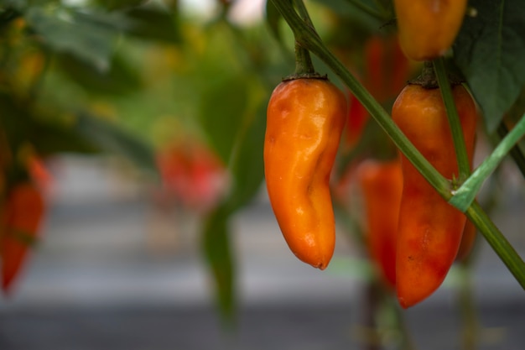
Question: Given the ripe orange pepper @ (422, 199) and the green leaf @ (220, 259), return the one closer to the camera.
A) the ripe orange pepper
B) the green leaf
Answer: A

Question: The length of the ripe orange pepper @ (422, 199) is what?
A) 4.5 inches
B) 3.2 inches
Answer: B

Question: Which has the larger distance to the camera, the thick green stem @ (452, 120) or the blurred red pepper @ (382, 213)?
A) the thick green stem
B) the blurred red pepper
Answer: B

